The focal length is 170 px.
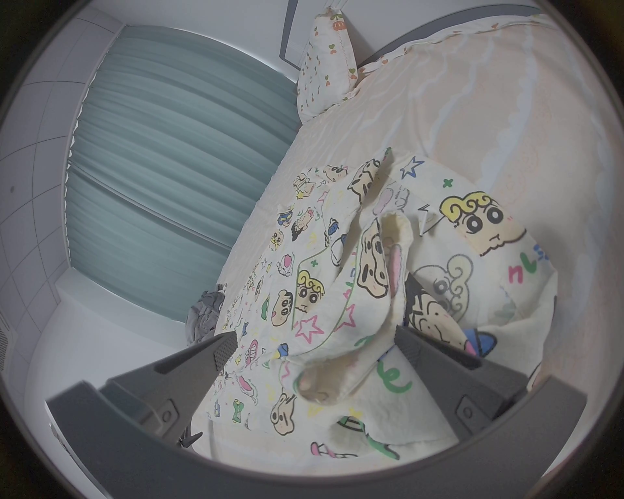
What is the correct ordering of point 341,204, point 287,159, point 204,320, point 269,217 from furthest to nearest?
point 287,159, point 204,320, point 269,217, point 341,204

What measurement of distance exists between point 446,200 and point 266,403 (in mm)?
262

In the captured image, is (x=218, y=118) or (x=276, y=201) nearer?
(x=276, y=201)

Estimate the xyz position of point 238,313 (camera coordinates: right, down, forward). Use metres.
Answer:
(-0.189, 0.165, 0.397)

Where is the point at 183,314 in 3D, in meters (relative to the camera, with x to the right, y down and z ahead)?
(-1.851, 0.928, 1.964)

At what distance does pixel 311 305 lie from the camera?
0.545 feet

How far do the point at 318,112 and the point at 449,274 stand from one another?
90.6 centimetres

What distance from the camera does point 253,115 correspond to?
1154mm

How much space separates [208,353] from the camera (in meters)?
0.06

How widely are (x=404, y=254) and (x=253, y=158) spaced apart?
1.58 m

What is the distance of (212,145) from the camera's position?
3.857ft

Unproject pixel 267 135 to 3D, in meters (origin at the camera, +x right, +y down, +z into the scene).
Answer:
(-0.384, -0.985, 1.257)

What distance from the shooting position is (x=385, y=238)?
101mm

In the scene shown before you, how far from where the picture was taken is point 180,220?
55.16 inches

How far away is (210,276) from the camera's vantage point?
177.8 centimetres

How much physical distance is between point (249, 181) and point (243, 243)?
2.749 feet

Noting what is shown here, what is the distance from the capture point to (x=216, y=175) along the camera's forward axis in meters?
1.31

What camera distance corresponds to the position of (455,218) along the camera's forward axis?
0.08 metres

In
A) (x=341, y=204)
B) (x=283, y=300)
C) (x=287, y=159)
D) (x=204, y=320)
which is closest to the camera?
(x=341, y=204)

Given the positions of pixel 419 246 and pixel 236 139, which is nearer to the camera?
pixel 419 246

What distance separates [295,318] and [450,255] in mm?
146

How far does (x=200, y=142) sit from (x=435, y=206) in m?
1.72

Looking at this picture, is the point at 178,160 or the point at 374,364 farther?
the point at 178,160
